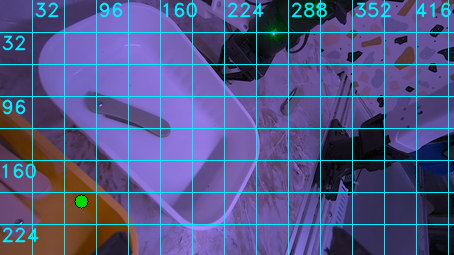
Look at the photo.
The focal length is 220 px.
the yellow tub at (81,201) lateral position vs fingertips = 14.8 centimetres to the left
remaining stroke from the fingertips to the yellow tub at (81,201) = 9.9 centimetres
